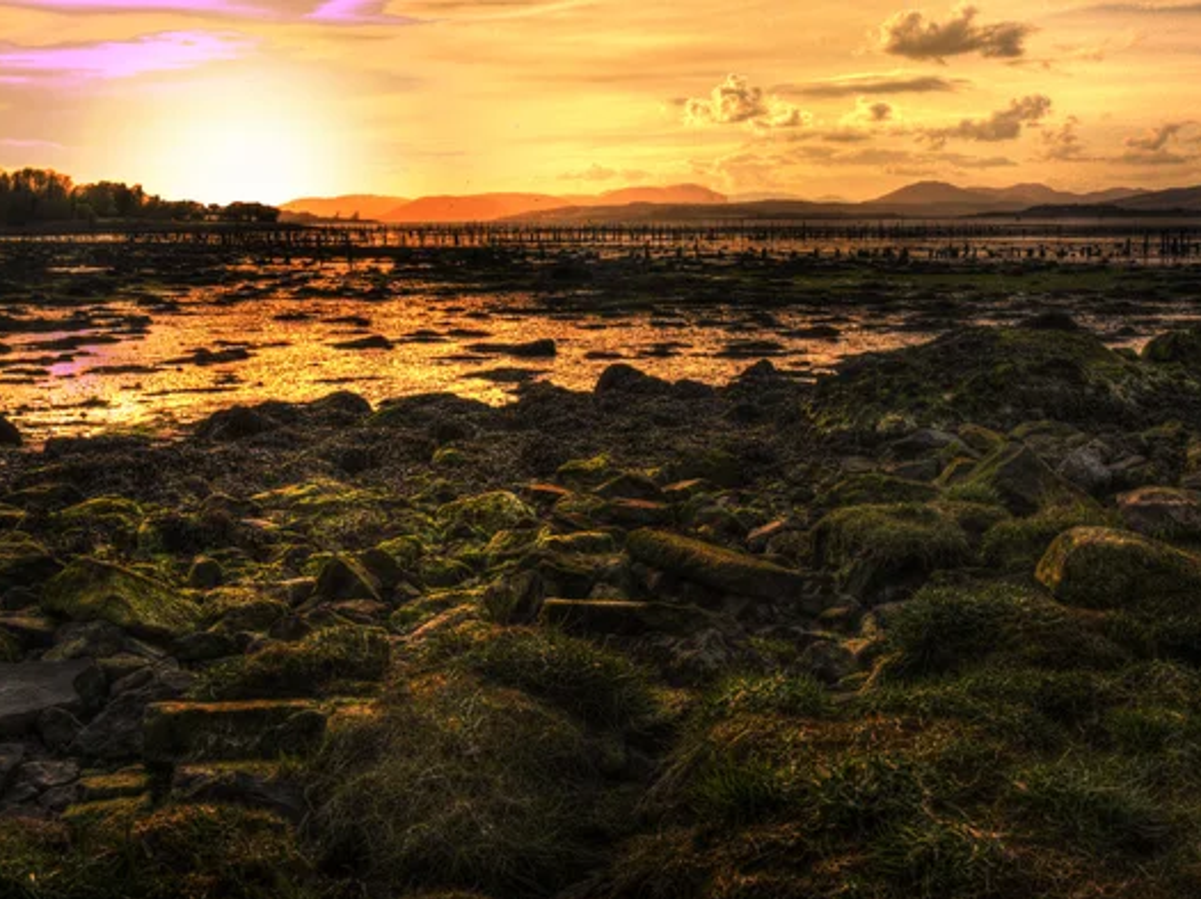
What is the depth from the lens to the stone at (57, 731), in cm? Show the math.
Edge pixels: (37, 725), (83, 725)
True span across the line of sight ≈ 28.3 cm
Span in pixels = 83 − 37 = 46 px
Focal length ≈ 980 px
Depth = focal length × true span / span in pixels = 980 × 28.3 / 46 = 602.9 cm
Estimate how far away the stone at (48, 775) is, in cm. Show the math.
Edge pixels: (19, 775), (79, 775)
True span across the line of sight ≈ 33.6 cm
Span in pixels = 79 − 19 = 60 px
Depth = focal length × true span / span in pixels = 980 × 33.6 / 60 = 548.8 cm
